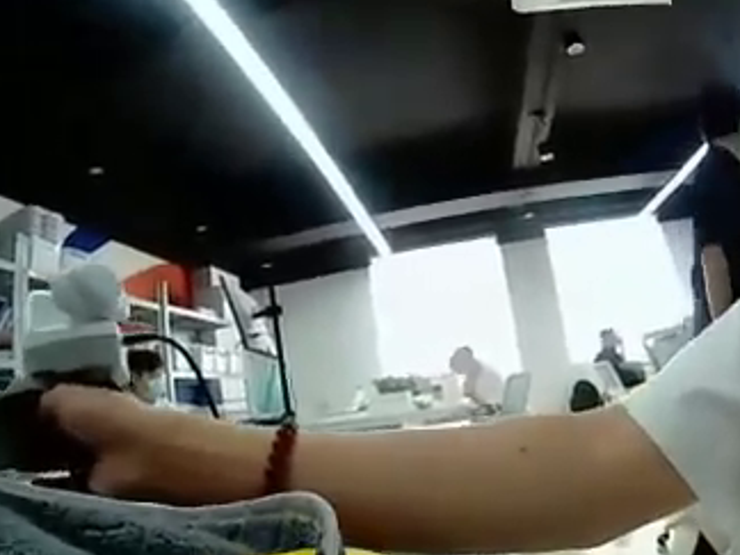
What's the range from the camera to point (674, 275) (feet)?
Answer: 18.5 feet
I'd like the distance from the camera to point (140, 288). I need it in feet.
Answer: 13.8 feet
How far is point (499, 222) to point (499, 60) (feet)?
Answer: 10.3 feet
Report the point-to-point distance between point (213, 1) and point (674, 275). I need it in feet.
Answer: 20.5 feet
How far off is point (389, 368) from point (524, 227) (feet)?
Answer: 8.3 feet
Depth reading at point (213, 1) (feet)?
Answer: 5.7 feet
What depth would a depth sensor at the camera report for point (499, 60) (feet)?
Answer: 9.8 feet
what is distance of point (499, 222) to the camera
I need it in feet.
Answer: 19.5 feet
